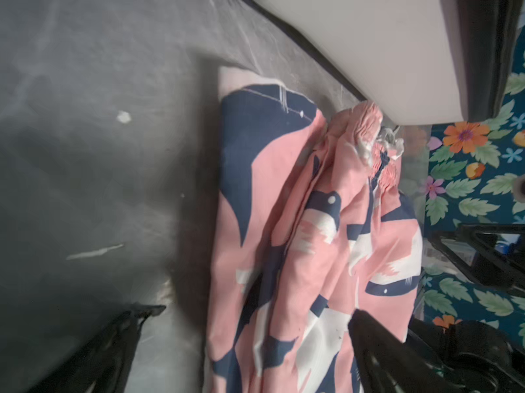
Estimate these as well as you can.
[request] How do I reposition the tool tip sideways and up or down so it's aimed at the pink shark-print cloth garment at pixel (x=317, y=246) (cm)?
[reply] 4.1 cm to the right; 1.0 cm up
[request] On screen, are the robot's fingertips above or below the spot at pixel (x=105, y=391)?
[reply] above
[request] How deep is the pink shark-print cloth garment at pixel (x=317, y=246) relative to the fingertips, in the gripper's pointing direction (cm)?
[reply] 3.8 cm
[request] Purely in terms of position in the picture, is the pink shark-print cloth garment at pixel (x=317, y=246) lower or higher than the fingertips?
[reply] higher
